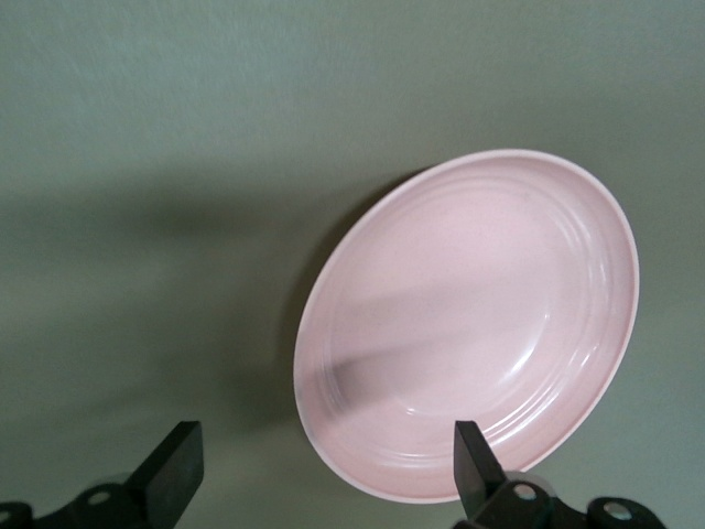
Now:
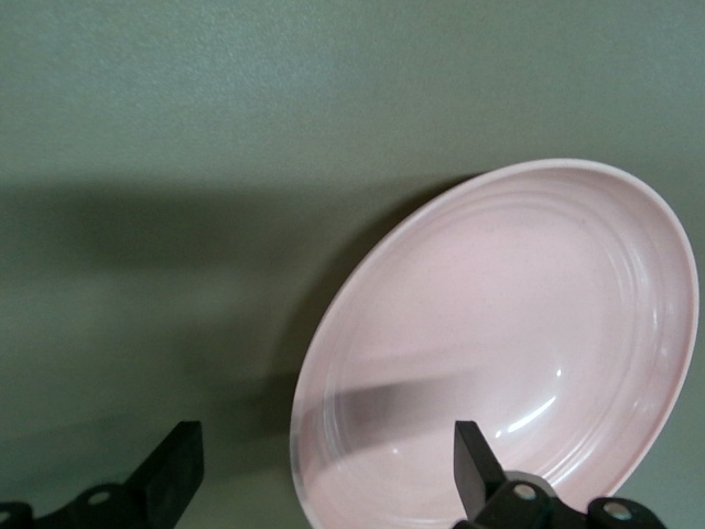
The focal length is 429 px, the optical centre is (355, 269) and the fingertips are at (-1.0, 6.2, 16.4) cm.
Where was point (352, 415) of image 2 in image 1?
[349, 377]
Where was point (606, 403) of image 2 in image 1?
[573, 347]
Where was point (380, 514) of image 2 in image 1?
[382, 451]
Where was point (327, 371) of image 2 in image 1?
[321, 341]
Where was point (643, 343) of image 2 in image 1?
[597, 292]
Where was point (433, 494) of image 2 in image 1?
[428, 434]
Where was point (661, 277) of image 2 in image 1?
[602, 234]
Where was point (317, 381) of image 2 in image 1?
[314, 351]
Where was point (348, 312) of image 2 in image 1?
[331, 292]
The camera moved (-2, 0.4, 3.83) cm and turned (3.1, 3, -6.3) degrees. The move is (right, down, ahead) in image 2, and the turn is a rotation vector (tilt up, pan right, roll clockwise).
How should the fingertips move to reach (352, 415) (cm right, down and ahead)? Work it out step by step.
In image 1: (349, 377)
Lens distortion: small
Corrected for the turn = (349, 377) rotated by (-3.1, -3, 6.3) degrees = (313, 400)
Parallax in x = 313 − 352 = -39 px
Pixels from centre = 313 − 355 = -42 px
Depth = (focal length × move right − pixels from centre × move ahead) / parallax = (429 × (-2) − (-42) × 3.83) / (-39) = (-858 − (-160.86)) / (-39) = -697.14 / (-39) = 17.9 cm
Right of the camera = (x − centre x) × depth / focal length = (352 − 355) × 17.9 / 429 = -0.1 cm
Down from the camera = (y − centre y) × depth / focal length = (415 − 269) × 17.9 / 429 = 6.1 cm
From the fingertips = (right, down, depth) − fingertips = (-0.1, 6.1, 17.9) − (-1.0, 6.2, 16.4) = (0.9, -0.1, 1.5) cm
Between the fingers? maybe
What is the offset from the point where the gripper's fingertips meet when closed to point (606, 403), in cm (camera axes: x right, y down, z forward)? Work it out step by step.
In image 1: (573, 347)
Lens distortion: small
Corrected for the turn = (573, 347) rotated by (-3.1, -3, 6.3) degrees = (537, 391)
Parallax in x = 537 − 606 = -69 px
Pixels from centre = 537 − 355 = 182 px
Depth = (focal length × move right − pixels from centre × move ahead) / parallax = (429 × (-2) − 182 × 3.83) / (-69) = (-858 − 697.06) / (-69) = -1555.06 / (-69) = 22.5 cm
Right of the camera ≈ 13.3 cm
Down from the camera ≈ 7.2 cm
From the fingertips = (right, down, depth) − fingertips = (13.3, 7.2, 22.5) − (-1.0, 6.2, 16.4) = (14.3, 1.0, 6.1) cm
Between the fingers? no
